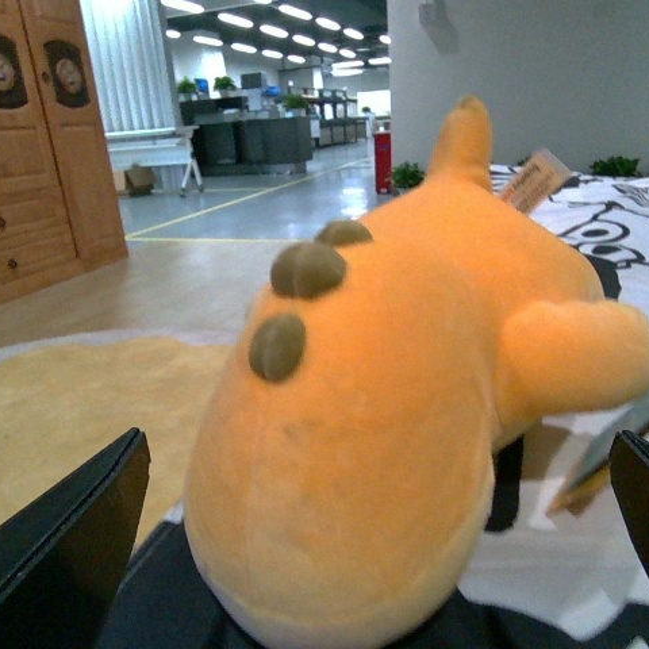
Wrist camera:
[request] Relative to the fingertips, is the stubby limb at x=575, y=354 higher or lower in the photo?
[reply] Higher.
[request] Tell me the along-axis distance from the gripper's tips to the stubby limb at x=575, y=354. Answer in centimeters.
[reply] 7.9 centimeters.
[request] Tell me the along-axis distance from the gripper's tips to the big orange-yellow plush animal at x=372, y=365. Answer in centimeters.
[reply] 4.6 centimeters.
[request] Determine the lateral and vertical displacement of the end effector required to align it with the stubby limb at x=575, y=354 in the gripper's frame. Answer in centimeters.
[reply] 7.5 centimeters to the right, 2.9 centimeters down.
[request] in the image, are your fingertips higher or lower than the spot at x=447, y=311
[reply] Lower.
